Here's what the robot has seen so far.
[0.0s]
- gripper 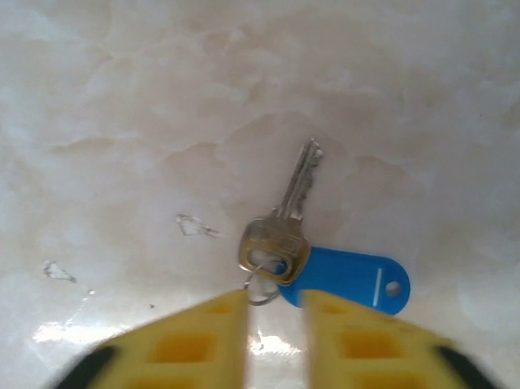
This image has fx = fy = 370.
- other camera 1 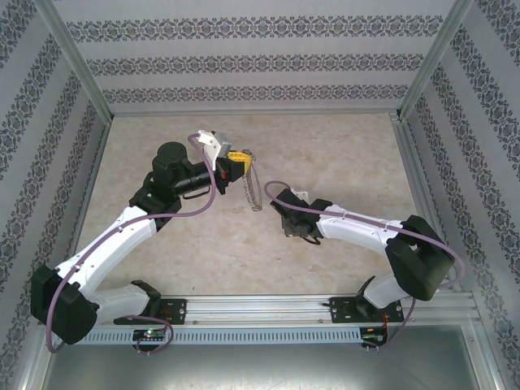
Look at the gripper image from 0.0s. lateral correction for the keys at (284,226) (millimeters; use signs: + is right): 3
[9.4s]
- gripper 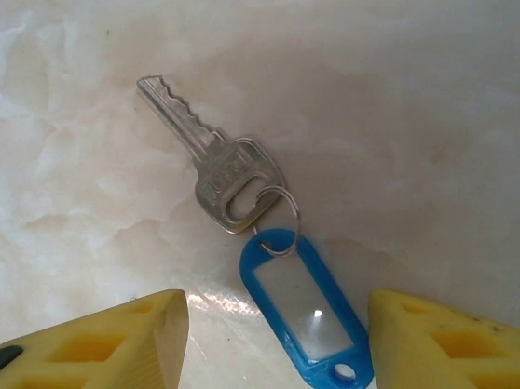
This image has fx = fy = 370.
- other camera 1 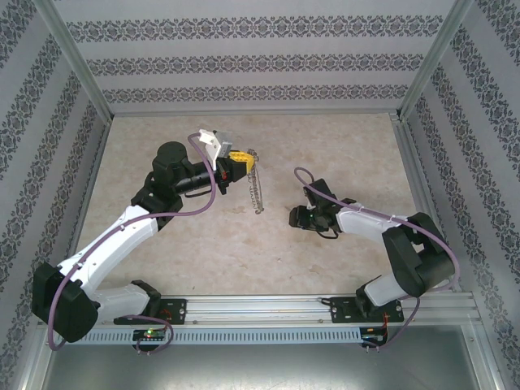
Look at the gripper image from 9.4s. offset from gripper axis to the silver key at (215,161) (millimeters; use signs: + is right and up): [-17, 30]
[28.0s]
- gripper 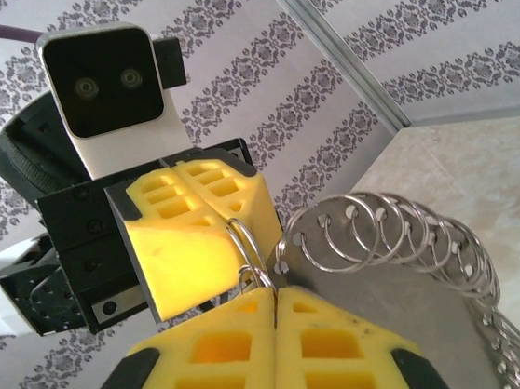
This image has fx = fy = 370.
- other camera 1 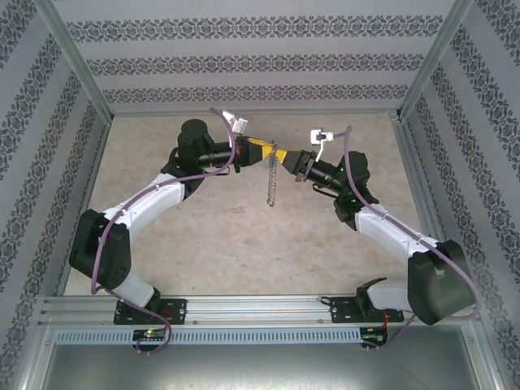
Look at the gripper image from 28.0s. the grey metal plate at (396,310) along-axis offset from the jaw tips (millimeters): 14
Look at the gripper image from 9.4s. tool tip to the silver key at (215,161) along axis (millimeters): 24
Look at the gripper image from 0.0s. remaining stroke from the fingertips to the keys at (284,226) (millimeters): 42
